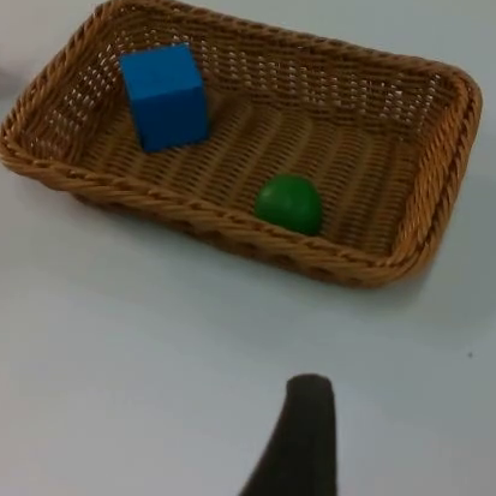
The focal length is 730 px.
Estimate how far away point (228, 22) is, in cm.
55.0
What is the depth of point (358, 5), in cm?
67.8
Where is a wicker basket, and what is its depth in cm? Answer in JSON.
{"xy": [423, 202], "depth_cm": 45.8}
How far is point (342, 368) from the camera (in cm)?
43.3
